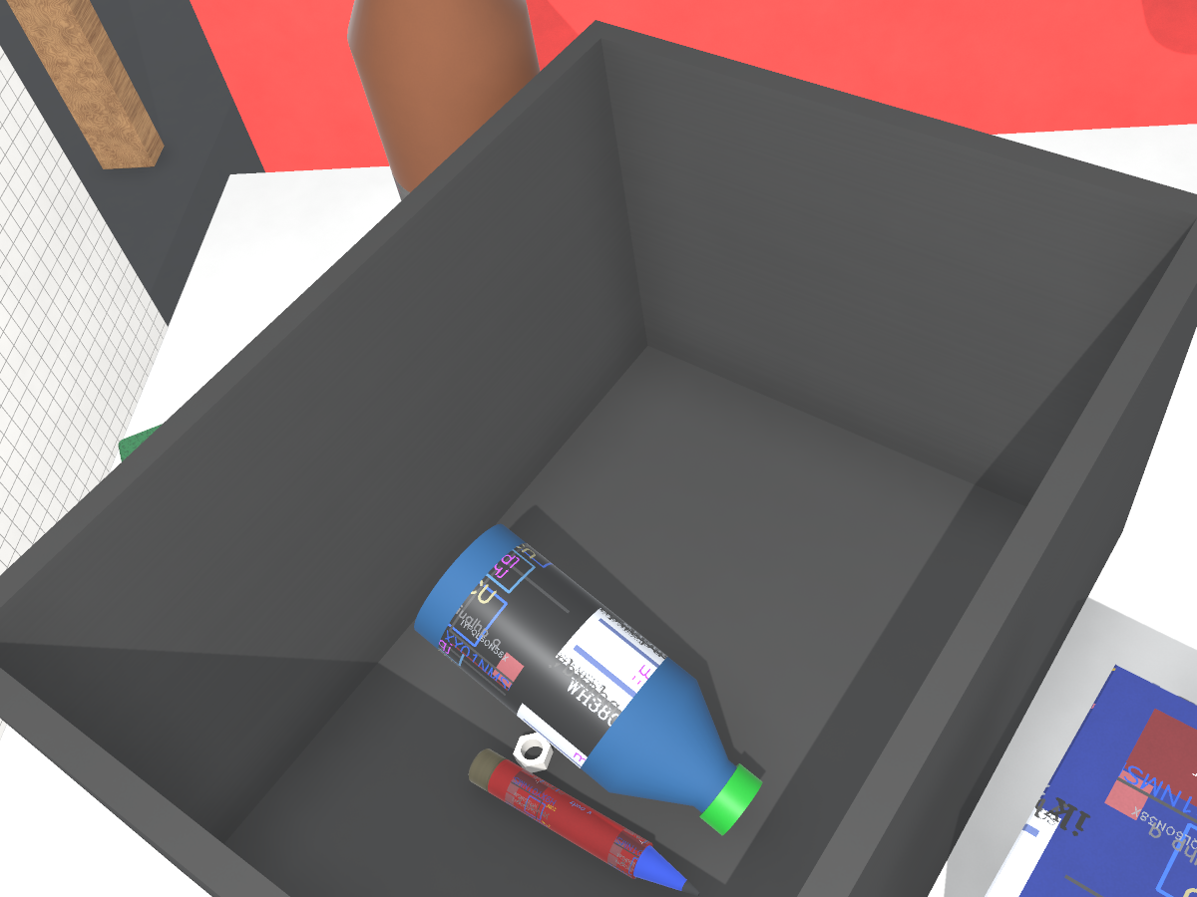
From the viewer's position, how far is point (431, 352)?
57.1 centimetres

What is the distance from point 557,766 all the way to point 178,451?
24.3 centimetres

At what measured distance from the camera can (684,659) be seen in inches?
24.32

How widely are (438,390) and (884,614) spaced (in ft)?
0.82

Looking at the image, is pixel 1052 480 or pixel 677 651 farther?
pixel 677 651

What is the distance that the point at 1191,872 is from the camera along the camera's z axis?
36.5 centimetres

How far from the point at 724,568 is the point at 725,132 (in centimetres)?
22.4

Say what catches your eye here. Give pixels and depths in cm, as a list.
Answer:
- marker [575,820]: 55.6 cm

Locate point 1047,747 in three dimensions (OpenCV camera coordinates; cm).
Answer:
(20.8, 13.9, 56.8)

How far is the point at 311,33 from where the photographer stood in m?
0.90

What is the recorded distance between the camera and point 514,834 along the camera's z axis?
0.57 metres

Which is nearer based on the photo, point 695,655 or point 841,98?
point 841,98

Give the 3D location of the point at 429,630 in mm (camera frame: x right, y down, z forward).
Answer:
(-77, 83, 561)

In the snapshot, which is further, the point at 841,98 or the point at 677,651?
the point at 677,651

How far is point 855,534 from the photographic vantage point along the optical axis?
0.65m

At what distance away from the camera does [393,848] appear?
0.58 meters

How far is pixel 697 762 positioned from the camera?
1.770 ft

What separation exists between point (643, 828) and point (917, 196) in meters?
0.31
